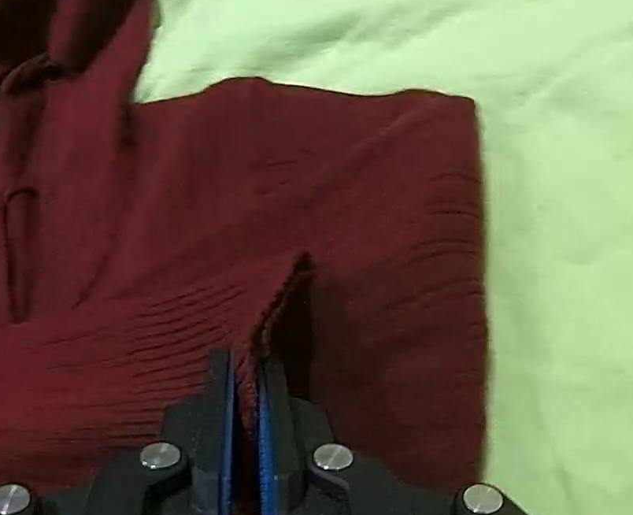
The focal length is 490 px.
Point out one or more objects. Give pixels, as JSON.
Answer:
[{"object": "sweater", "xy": [121, 285]}]

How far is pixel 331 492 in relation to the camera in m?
0.075

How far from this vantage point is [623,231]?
13.1 centimetres

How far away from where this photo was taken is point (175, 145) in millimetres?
212

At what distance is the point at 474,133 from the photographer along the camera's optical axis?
154mm

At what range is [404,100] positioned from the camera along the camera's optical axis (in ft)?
0.558

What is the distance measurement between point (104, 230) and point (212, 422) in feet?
0.517

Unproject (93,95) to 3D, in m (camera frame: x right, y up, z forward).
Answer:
(-0.141, 0.104, 0.273)

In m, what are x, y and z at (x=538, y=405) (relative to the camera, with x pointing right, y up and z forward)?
(0.063, -0.041, 0.120)

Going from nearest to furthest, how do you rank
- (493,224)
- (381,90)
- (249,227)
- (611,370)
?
1. (611,370)
2. (493,224)
3. (249,227)
4. (381,90)

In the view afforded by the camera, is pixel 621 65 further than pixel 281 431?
Yes

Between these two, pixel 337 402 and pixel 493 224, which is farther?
pixel 493 224

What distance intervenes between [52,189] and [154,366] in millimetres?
167

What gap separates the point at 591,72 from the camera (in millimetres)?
161

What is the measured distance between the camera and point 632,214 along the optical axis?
5.20 inches

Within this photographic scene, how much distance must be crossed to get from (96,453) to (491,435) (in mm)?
122

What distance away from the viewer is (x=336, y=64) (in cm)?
21.6

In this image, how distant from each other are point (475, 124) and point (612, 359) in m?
0.089
